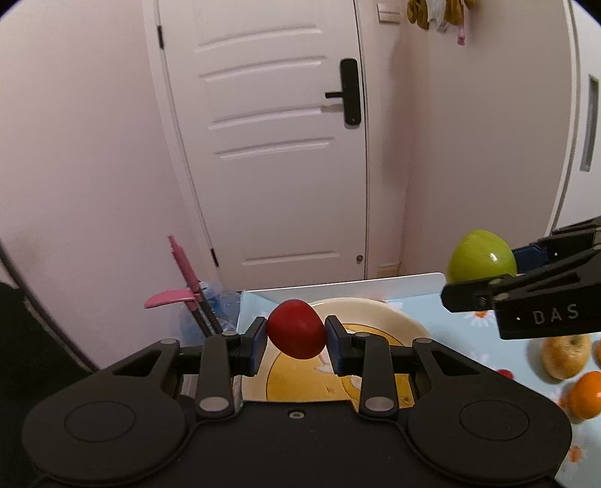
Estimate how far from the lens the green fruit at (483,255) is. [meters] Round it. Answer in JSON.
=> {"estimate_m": 0.14}
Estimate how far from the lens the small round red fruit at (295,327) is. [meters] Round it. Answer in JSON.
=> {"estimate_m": 0.14}
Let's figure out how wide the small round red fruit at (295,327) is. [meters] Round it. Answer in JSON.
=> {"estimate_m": 0.03}
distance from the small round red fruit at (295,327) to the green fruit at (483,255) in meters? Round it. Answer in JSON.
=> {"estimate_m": 0.12}
